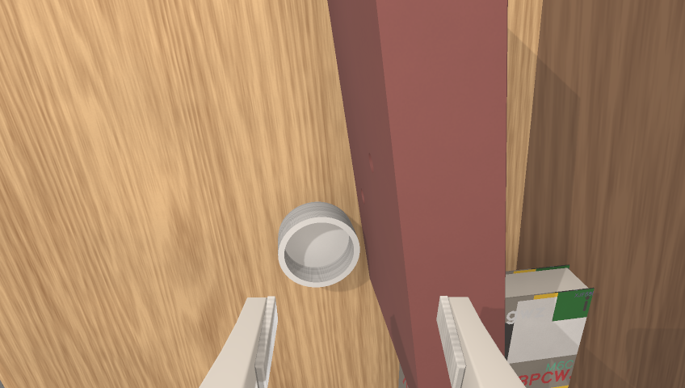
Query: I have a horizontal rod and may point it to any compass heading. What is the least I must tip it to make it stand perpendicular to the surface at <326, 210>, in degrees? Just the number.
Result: 1
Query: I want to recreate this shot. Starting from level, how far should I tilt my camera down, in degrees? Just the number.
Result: 63
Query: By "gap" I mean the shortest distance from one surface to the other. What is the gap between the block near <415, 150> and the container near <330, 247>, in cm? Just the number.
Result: 0.5
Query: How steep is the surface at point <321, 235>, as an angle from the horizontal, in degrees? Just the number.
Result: 0
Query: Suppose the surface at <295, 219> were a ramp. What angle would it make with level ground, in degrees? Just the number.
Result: 90
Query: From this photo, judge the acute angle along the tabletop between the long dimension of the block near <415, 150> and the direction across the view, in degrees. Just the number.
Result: 81
